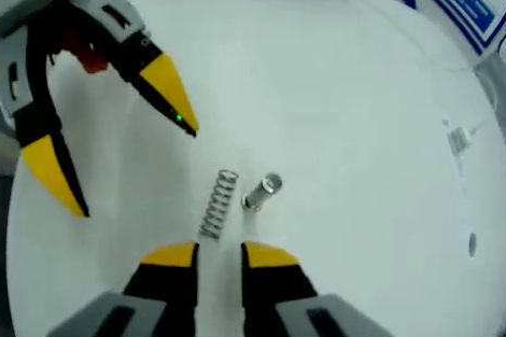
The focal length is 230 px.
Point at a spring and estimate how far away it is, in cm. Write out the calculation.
Position in the image: (225, 183)
Endpoints: (208, 237), (230, 170)
Apparent size = √((230 - 208)² + (237 - 170)²) = 71 px
True size ≈ 5.5 cm
Distance from the camera = focal length · true size / apparent size = 230 · 5.5 / 71 = 17.8 cm
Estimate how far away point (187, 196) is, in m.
0.17
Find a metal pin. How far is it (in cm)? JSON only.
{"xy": [271, 183], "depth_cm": 11.9}
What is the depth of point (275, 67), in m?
0.24
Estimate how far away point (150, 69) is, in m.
0.12
